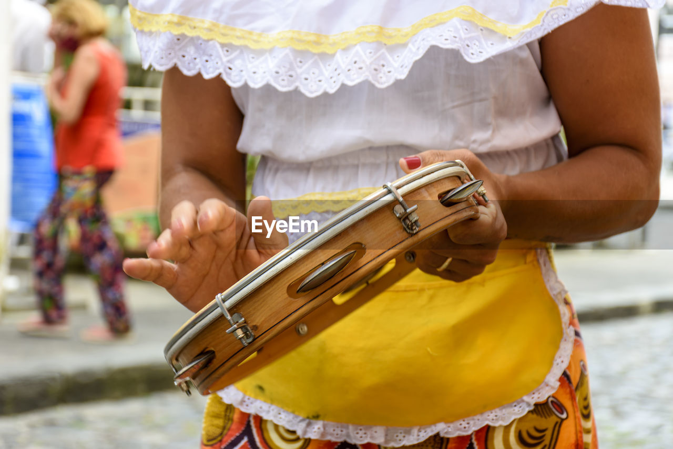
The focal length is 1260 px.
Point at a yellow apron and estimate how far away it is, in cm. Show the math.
Pixel: (427, 348)
Edge pixels: (246, 394), (559, 308)
Span in pixels = sqrt((559 - 246)^2 + (394 - 308)^2) = 325 px
Real span: about 28.8 cm
Depth = focal length * real span / span in pixels = 1260 * 28.8 / 325 = 111.7 cm
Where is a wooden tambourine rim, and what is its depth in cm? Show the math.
Pixel: (302, 250)
Edge pixels: (164, 350), (458, 161)
Span in pixels = sqrt((458 - 164)^2 + (350 - 161)^2) = 350 px
Real span: about 26.3 cm
Depth = focal length * real span / span in pixels = 1260 * 26.3 / 350 = 94.7 cm
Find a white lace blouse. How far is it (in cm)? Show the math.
Pixel: (401, 122)
Edge pixels: (237, 147), (552, 103)
Span in pixels = sqrt((552 - 237)^2 + (147 - 103)^2) = 318 px
Real span: about 28.9 cm
Depth = focal length * real span / span in pixels = 1260 * 28.9 / 318 = 114.5 cm
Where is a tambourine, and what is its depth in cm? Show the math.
Pixel: (319, 276)
Edge pixels: (174, 376), (470, 174)
Span in pixels = sqrt((470 - 174)^2 + (376 - 174)^2) = 358 px
Real span: about 27.3 cm
Depth = focal length * real span / span in pixels = 1260 * 27.3 / 358 = 96.1 cm
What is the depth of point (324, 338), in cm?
112.5
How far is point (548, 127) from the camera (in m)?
1.167
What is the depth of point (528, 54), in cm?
114.1
